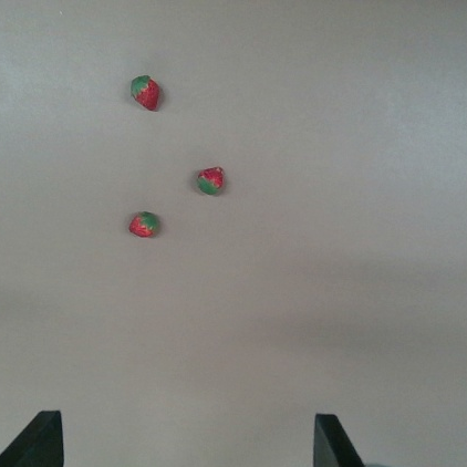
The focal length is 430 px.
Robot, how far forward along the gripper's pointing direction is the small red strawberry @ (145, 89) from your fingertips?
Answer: Something like 14.4 inches.
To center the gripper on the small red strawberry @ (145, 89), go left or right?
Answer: Hmm, left.
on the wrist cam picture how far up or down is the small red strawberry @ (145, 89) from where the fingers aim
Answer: Approximately 9.0 inches up.
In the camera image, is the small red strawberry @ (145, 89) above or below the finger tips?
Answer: In the camera image, the small red strawberry @ (145, 89) is above the finger tips.
